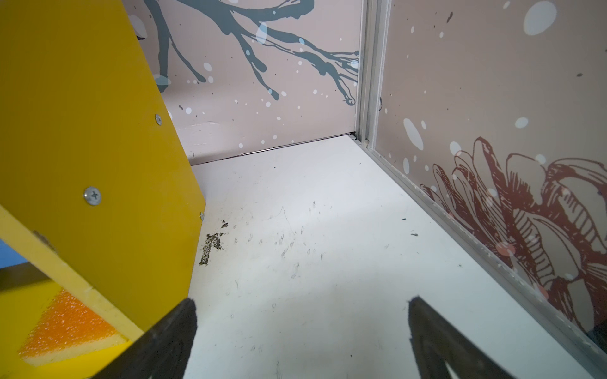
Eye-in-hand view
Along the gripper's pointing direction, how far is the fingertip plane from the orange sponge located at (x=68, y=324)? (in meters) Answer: roughly 0.046 m
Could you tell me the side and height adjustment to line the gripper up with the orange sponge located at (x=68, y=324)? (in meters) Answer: left: 0.195 m, then down: 0.087 m
